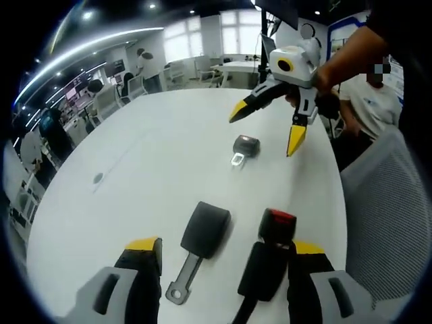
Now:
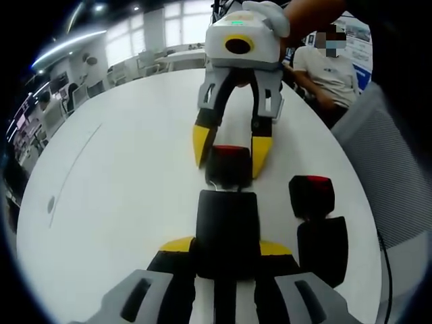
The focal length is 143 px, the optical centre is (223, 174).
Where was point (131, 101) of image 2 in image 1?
[180, 114]
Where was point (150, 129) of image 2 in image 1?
[188, 146]
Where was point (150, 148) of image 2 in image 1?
[184, 162]
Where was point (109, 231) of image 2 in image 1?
[141, 208]
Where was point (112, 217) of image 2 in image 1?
[146, 200]
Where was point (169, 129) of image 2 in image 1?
[201, 150]
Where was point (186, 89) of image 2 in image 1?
[226, 113]
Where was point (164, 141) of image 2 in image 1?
[194, 159]
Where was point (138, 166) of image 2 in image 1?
[172, 173]
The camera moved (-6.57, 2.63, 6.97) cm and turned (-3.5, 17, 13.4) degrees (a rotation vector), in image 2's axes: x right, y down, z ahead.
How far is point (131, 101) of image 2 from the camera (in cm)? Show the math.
In image 1: (180, 114)
Lens distortion: too large to triangulate
Depth by eye ≈ 32.4 cm
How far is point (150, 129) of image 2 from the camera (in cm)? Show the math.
In image 1: (188, 146)
Lens distortion: too large to triangulate
Depth by eye ≈ 22.7 cm
